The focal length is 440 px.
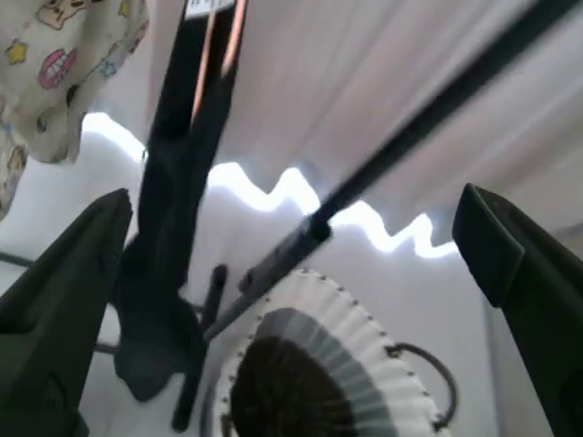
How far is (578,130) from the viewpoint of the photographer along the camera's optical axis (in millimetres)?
967

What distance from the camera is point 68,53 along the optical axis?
432mm

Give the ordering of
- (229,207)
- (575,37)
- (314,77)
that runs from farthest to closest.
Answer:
(229,207), (314,77), (575,37)

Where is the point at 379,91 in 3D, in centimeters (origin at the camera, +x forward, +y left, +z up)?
(97.0, -19.2, 28.0)

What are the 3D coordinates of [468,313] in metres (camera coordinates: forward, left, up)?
(1.456, -0.572, -0.307)

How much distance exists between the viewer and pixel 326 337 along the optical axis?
36.49 inches

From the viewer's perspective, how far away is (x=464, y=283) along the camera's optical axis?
1.492 meters

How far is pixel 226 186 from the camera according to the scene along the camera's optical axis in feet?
4.220

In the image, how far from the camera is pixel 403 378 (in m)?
0.792

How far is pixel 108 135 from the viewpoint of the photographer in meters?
1.198

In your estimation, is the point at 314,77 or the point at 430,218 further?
the point at 430,218

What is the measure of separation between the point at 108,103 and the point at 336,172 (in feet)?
2.168

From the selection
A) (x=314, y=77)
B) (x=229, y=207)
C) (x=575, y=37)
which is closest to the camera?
(x=575, y=37)

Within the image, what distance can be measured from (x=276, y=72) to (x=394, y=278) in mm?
756

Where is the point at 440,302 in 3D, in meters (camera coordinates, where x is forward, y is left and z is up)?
(1.429, -0.473, -0.267)

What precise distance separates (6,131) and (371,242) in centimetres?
114.2

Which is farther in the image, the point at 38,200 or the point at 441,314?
the point at 441,314

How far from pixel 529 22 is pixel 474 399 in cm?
134.4

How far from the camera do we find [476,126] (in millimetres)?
1016

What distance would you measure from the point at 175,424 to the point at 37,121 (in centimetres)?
81.3

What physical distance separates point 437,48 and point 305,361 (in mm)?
730

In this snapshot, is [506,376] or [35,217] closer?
[35,217]

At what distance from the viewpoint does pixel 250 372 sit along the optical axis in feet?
3.302
